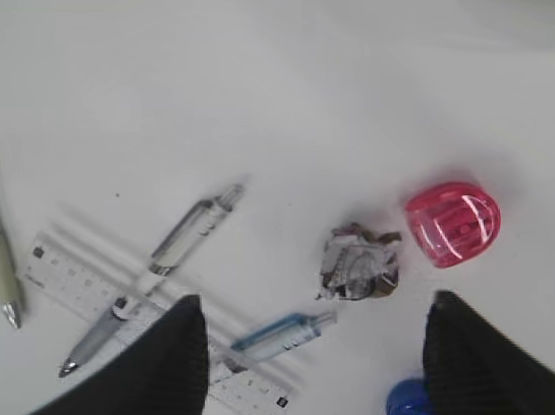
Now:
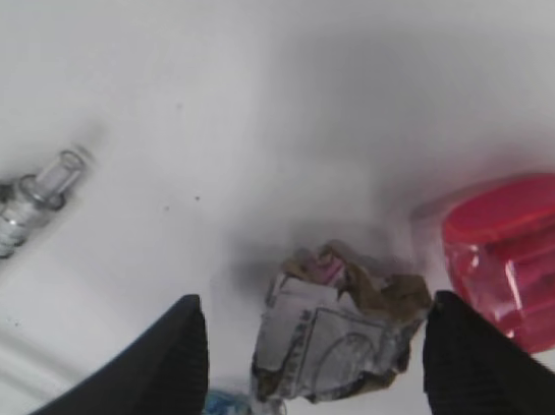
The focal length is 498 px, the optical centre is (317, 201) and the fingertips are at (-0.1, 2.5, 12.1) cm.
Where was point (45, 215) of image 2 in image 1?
[225, 213]
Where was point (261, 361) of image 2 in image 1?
[324, 270]
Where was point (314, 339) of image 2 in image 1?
[347, 258]
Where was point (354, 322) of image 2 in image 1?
[365, 247]
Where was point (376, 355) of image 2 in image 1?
[375, 260]
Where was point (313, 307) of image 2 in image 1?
[346, 246]
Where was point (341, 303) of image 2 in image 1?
[359, 241]
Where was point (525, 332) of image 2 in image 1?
[448, 256]
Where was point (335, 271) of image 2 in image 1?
[357, 231]
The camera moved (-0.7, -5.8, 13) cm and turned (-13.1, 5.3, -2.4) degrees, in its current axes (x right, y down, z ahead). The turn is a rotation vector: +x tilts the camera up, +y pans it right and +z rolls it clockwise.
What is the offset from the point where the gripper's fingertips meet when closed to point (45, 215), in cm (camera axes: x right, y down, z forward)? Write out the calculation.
Same point in image 1: (225, 213)
Lens distortion: small
With the camera's turn undone = (225, 213) rotated by (13.1, -5.3, 2.4) degrees = (176, 92)
Disparity in x = 176 - 45 = 131 px
Pixels from centre = 176 - 317 = -141 px
Depth = (focal length · move right - pixels from centre · move ahead) / disparity = (498 · (-0.7) - (-141) · 13) / 131 = (-348.6 - (-1833)) / 131 = 1484.4 / 131 = 11.3 cm
Right of the camera = (x - centre x) · depth / focal length = (45 - 317) · 11.3 / 498 = -6.2 cm
Down from the camera = (y - centre y) · depth / focal length = (215 - 201) · 11.3 / 498 = 0.3 cm
Offset = (right, down, depth) - fingertips = (-6.2, 0.3, 11.3) - (-0.1, 2.5, 12.1) = (-6.1, -2.2, -0.8) cm
Is that point where the fingertips would close? no
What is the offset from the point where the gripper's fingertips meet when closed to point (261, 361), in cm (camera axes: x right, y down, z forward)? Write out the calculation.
Same point in image 1: (324, 270)
Lens distortion: small
With the camera's turn undone = (324, 270) rotated by (13.1, -5.3, 2.4) degrees = (277, 155)
Disparity in y = 155 - 361 = -206 px
Pixels from centre = 155 - 201 = -46 px
Depth = (focal length · move down - pixels from centre · move ahead) / disparity = (498 · (-5.8) - (-46) · 13) / (-206) = (-2888.4 - (-598)) / (-206) = -2290.4 / (-206) = 11.1 cm
Right of the camera = (x - centre x) · depth / focal length = (261 - 317) · 11.1 / 498 = -1.2 cm
Down from the camera = (y - centre y) · depth / focal length = (361 - 201) · 11.1 / 498 = 3.6 cm
Offset = (right, down, depth) - fingertips = (-1.2, 3.6, 11.1) - (-0.1, 2.5, 12.1) = (-1.1, 1.1, -1.0) cm
Is that point where the fingertips would close? yes
